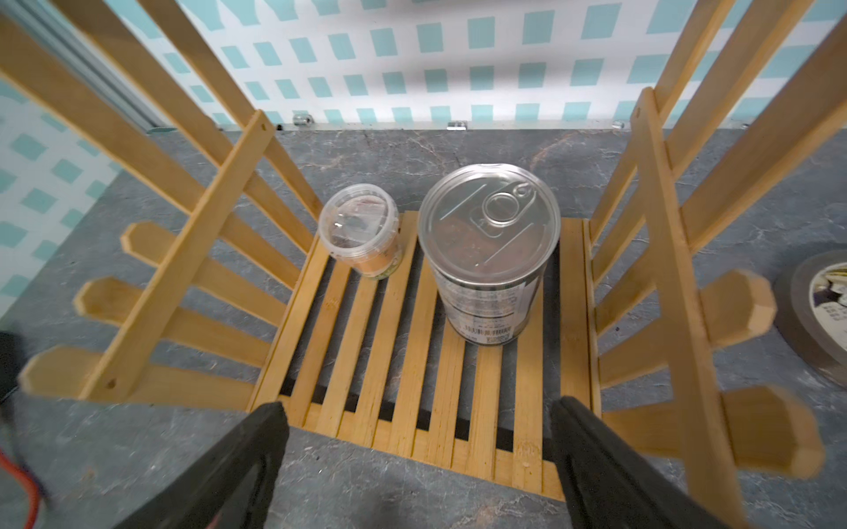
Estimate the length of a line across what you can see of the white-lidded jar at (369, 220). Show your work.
Physical span ≈ 6.7 cm
Endpoints: (345, 262), (386, 193)
Apparent span = √((386 - 345)² + (262 - 193)²) = 80 px
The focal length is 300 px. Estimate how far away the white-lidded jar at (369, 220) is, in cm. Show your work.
Distance from the camera = focal length · physical span / apparent span = 300 · 6.7 / 80 = 25.1 cm
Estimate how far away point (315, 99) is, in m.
0.475
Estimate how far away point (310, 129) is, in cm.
50.4
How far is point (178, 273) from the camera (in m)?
0.198
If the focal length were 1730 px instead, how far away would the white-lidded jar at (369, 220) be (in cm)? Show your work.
Distance from the camera = focal length · physical span / apparent span = 1730 · 6.7 / 80 = 144.9 cm
